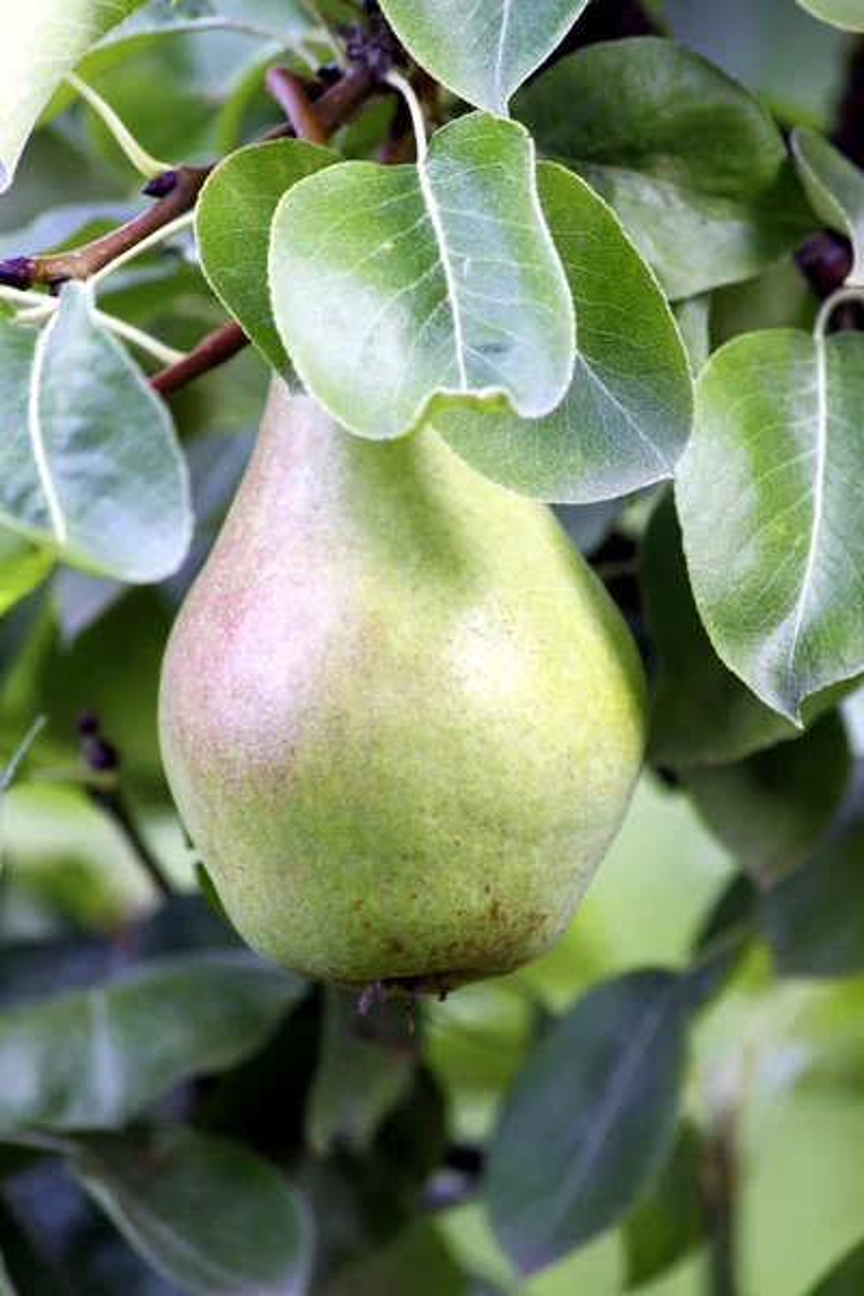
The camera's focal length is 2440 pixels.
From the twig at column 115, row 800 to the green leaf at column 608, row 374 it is 9 inches.
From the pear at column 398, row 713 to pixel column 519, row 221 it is 3 inches.
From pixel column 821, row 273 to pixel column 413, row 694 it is 5 inches.
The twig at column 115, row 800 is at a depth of 21 inches.
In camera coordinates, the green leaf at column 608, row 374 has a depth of 14 inches.
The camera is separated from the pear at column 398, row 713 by 14 inches.
